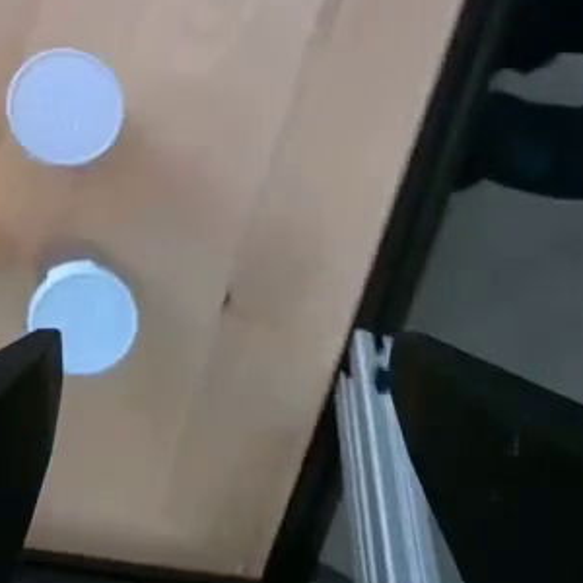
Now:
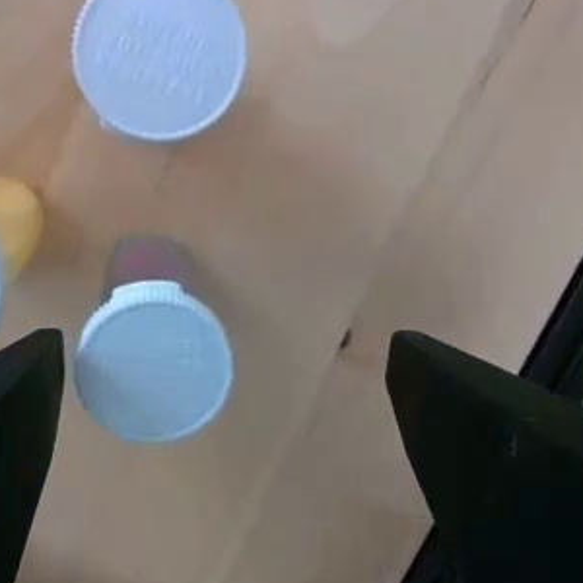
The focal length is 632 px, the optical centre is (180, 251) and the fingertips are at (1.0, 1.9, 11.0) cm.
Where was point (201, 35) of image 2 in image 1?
[92, 95]
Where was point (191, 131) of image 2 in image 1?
[92, 156]
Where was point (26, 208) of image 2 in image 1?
out of view
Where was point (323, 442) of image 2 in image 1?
[220, 381]
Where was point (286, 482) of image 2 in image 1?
[195, 417]
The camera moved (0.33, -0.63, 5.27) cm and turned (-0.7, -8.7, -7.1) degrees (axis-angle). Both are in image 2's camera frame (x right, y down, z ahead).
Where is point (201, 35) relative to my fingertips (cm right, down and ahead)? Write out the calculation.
Match in image 1: (92, 95)
Lens distortion: small
Without the rotation = (92, 95) rotated by (0.7, 8.7, 7.1) degrees = (208, 84)
Disparity in y = 84 - 35 = 49 px
Pixels from centre = 84 - 251 = -167 px
Depth = (focal length * move down - pixels from centre * move ahead) / disparity = (632 * (-0.63) - (-167) * 5.27) / 49 = (-398.16 - (-880.09)) / 49 = 481.93 / 49 = 9.8 cm
Right of the camera = (x - centre x) * depth / focal length = (201 - 180) * 9.8 / 632 = 0.3 cm
Down from the camera = (y - centre y) * depth / focal length = (35 - 251) * 9.8 / 632 = -3.3 cm
From the fingertips = (right, down, depth) - fingertips = (0.3, -3.3, 9.8) - (1.0, 1.9, 11.0) = (-0.7, -5.2, -1.2) cm
Would closing now pinch that exact spot? no
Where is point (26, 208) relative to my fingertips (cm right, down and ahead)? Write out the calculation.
Match in image 1: out of view, so can't triangulate
Depth by eye: about 15.2 cm
Right of the camera = (x - centre x) * depth / focal length = (26 - 180) * 15.2 / 632 = -3.7 cm
Down from the camera = (y - centre y) * depth / focal length = (208 - 251) * 15.2 / 632 = -1.0 cm
From the fingertips = (right, down, depth) - fingertips = (-3.7, -1.0, 15.2) - (1.0, 1.9, 11.0) = (-4.7, -2.9, 4.2) cm
Would closing now pinch that exact spot? no
